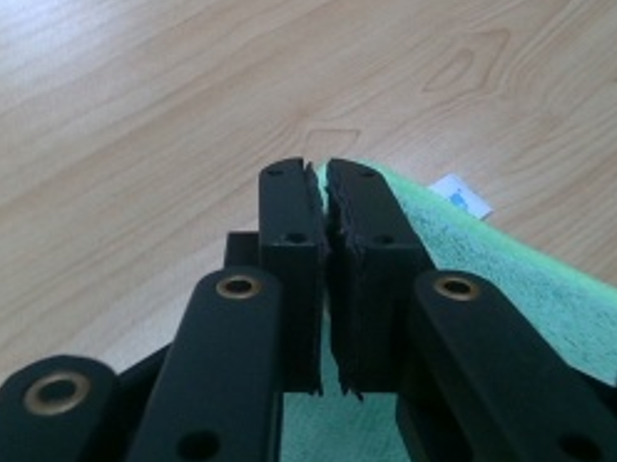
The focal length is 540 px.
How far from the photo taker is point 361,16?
0.245 m

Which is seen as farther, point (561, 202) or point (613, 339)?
point (561, 202)

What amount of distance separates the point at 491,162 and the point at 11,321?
7.09 inches

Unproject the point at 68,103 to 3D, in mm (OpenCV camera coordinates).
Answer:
(-93, -50, 202)

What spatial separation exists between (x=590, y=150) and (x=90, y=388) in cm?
22.1

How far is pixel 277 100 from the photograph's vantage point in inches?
8.50

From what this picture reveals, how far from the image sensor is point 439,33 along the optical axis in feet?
0.806

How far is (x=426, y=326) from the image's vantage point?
0.074 m

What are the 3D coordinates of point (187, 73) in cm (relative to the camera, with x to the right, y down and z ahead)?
(-4.9, -6.5, 21.7)

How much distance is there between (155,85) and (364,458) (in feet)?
0.510

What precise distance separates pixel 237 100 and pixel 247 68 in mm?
18

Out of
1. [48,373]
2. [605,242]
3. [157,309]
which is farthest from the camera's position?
[605,242]

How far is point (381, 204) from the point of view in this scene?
100 mm

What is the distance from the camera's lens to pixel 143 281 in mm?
174

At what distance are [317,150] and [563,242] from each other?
9.6cm

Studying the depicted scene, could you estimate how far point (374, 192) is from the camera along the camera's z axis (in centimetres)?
10.9

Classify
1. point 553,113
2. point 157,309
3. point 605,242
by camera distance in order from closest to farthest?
point 157,309 → point 605,242 → point 553,113

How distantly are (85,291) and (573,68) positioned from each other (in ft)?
0.738

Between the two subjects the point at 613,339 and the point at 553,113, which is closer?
the point at 613,339

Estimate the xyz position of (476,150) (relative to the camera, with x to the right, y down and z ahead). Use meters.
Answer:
(0.066, -0.032, 0.217)

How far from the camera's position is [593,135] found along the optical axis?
22.8 cm

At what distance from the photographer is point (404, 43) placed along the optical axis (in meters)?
0.240

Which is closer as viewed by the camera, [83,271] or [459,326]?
[459,326]
